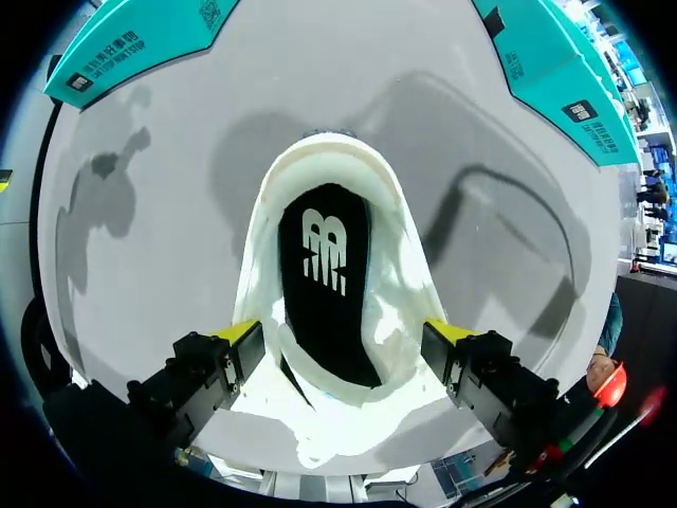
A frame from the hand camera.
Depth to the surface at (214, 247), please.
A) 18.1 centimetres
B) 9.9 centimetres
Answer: A
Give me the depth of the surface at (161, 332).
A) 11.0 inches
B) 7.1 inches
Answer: B
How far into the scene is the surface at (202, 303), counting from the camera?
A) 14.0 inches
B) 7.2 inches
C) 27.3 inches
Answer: B
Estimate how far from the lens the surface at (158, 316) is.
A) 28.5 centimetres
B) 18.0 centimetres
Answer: B
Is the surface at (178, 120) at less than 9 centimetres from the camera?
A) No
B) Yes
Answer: A
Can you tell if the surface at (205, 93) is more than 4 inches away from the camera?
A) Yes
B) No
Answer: A
